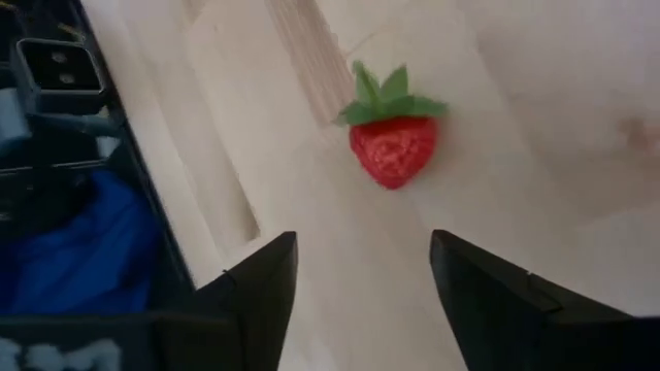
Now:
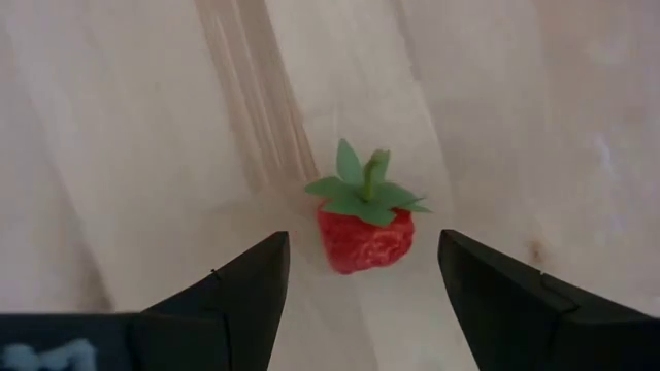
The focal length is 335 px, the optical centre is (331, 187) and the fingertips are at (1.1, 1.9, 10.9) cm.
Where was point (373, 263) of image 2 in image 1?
[387, 169]
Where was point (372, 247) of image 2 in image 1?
[377, 154]
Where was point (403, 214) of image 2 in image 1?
[408, 121]
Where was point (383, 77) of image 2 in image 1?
out of view
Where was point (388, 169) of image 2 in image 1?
[409, 83]
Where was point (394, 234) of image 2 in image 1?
[398, 140]
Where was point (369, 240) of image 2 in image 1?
[372, 147]
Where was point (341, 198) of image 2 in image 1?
[360, 117]
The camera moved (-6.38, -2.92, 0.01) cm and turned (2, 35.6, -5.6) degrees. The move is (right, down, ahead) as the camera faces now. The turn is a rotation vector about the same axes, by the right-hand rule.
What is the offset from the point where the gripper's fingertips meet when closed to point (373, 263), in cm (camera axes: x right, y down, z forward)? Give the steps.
In image 1: (387, 169)
Lens distortion: small
Without the rotation = (387, 169) rotated by (-2, -35.6, 5.6) degrees = (168, 175)
Parallax in x = 168 − 373 = -205 px
Pixels from centre = 168 − 331 = -163 px
Depth = (focal length × move right − pixels from centre × move ahead) / parallax = (335 × (-6.38) − (-163) × 0.01) / (-205) = (-2137.3 − (-1.63)) / (-205) = -2135.67 / (-205) = 10.4 cm
Right of the camera = (x − centre x) × depth / focal length = (373 − 331) × 10.4 / 335 = 1.3 cm
Down from the camera = (y − centre y) × depth / focal length = (263 − 187) × 10.4 / 335 = 2.4 cm
Offset = (right, down, depth) − fingertips = (1.3, 2.4, 10.4) − (1.1, 1.9, 10.9) = (0.2, 0.5, -0.5) cm
Between the fingers? yes
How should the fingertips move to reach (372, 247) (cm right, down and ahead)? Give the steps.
In image 1: (377, 154)
Lens distortion: small
Without the rotation = (377, 154) rotated by (-2, -35.6, 5.6) degrees = (158, 157)
Parallax in x = 158 − 372 = -214 px
Pixels from centre = 158 − 331 = -173 px
Depth = (focal length × move right − pixels from centre × move ahead) / parallax = (335 × (-6.38) − (-173) × 0.01) / (-214) = (-2137.3 − (-1.73)) / (-214) = -2135.57 / (-214) = 10.0 cm
Right of the camera = (x − centre x) × depth / focal length = (372 − 331) × 10.0 / 335 = 1.2 cm
Down from the camera = (y − centre y) × depth / focal length = (247 − 187) × 10.0 / 335 = 1.8 cm
Offset = (right, down, depth) − fingertips = (1.2, 1.8, 10.0) − (1.1, 1.9, 10.9) = (0.1, -0.1, -0.9) cm
Between the fingers? yes
